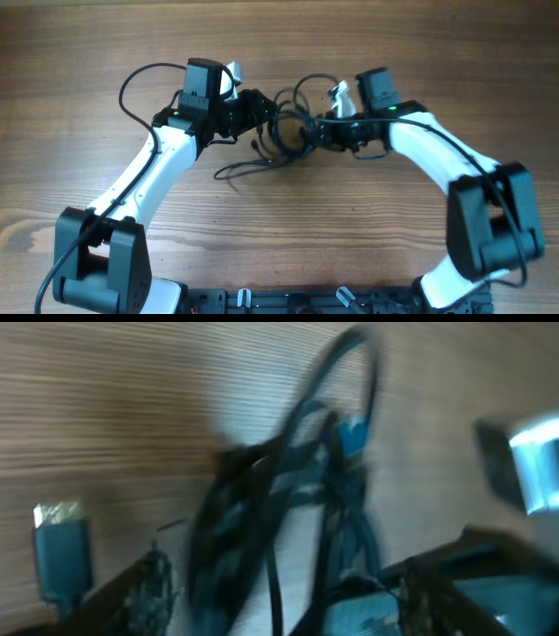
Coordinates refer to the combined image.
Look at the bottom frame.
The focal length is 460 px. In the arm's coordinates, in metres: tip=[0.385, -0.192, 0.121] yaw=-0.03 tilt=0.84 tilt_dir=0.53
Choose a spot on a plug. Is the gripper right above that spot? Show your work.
Plug: pixel (60, 554)
Where the gripper would land: (72, 478)
Error right in the image: about -0.006 m
Error up in the image: about -0.031 m
Image right, in the arm's axes = (cos(yaw), sin(yaw)) = (cos(-0.03), sin(-0.03)) = (1.000, -0.030)
Image up, in the arm's axes = (-sin(yaw), cos(yaw)) = (0.030, 1.000)
Move = error right * image right + error up * image up = -0.006 * (1.000, -0.030) + (-0.031) * (0.030, 1.000) = (-0.007, -0.031) m
Goal = tip + move = (0.385, -0.192) + (-0.007, -0.031) = (0.378, -0.223) m
Length of the move = sqrt((-0.007)^2 + (-0.031)^2) = 0.032 m
Lined up (within 0.02 m)? 0.032 >= 0.02, so no
